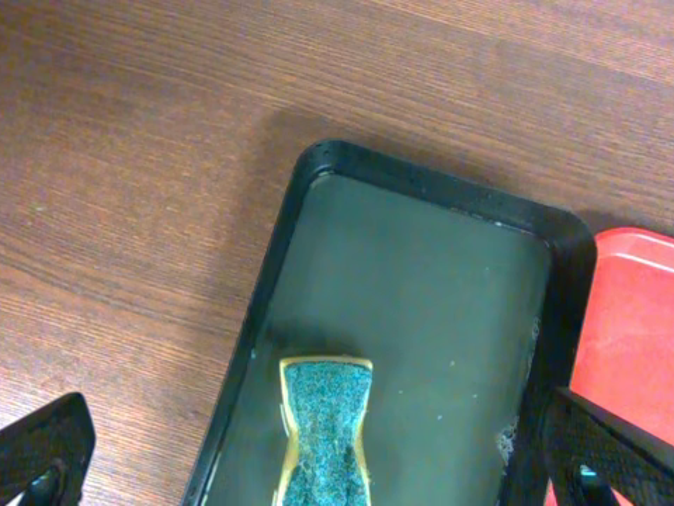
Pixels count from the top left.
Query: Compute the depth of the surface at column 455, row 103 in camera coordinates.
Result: The depth is 338 mm.
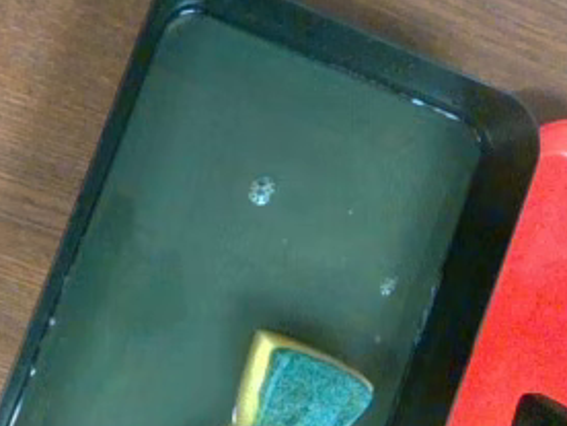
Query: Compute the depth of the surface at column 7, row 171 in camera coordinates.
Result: The depth is 299 mm.
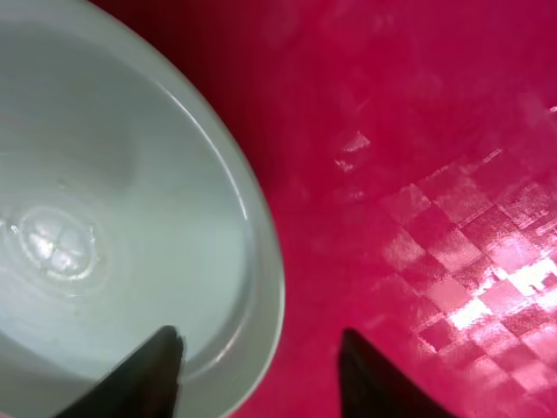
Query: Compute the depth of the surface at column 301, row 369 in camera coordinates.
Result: The depth is 159 mm.
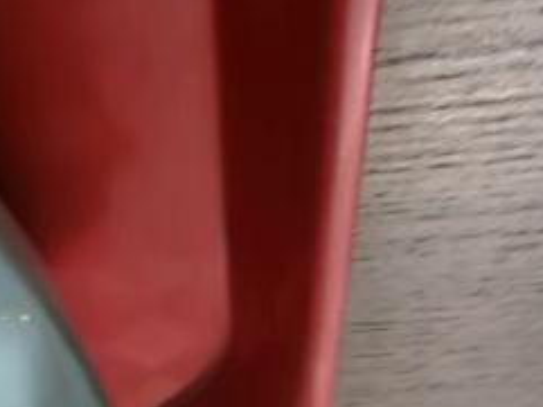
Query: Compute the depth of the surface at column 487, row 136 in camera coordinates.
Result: The depth is 107 mm.
